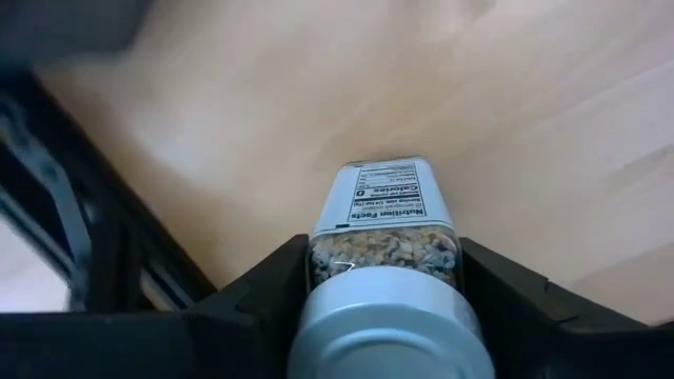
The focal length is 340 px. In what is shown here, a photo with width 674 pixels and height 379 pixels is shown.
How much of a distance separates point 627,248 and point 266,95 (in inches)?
7.98

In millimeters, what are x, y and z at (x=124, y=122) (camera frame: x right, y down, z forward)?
(-124, -41, 195)

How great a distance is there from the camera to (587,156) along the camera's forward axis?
16.1 cm

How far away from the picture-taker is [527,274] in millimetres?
77

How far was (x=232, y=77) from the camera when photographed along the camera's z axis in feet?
0.574

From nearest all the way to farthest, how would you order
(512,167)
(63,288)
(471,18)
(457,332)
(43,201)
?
(457,332)
(471,18)
(512,167)
(43,201)
(63,288)

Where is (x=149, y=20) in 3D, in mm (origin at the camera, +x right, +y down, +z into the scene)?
(-97, -88, 171)

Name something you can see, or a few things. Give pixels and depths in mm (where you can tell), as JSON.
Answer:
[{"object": "clear spice jar", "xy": [384, 227]}, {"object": "cap", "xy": [390, 326], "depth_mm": 64}]

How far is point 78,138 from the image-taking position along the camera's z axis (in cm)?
19.9

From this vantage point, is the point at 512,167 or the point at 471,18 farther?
the point at 512,167

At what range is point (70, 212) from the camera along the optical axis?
18.6 cm

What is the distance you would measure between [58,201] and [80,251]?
0.032m

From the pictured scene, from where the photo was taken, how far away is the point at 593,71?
148mm

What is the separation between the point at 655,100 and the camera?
0.149 m

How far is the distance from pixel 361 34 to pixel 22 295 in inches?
11.90

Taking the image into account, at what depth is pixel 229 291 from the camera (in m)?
0.068

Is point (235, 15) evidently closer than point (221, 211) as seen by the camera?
Yes

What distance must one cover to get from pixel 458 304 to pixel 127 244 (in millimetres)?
195
